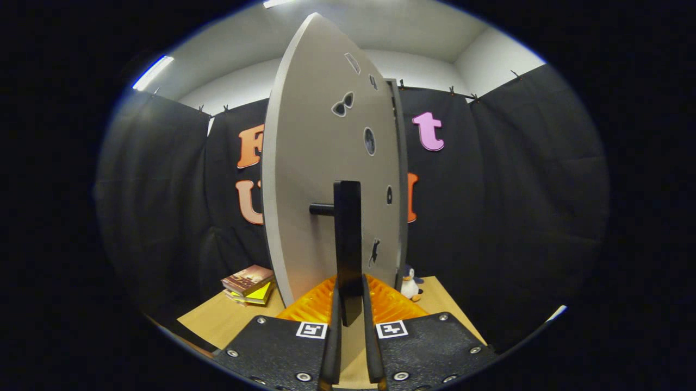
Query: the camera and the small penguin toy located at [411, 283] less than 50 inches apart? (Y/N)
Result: Y
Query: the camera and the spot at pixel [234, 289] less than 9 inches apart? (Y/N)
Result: N
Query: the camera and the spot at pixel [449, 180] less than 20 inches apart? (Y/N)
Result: N
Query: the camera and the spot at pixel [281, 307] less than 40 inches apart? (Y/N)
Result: Y
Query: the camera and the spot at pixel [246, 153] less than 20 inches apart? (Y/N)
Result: N
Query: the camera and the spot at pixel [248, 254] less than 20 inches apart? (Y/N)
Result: N
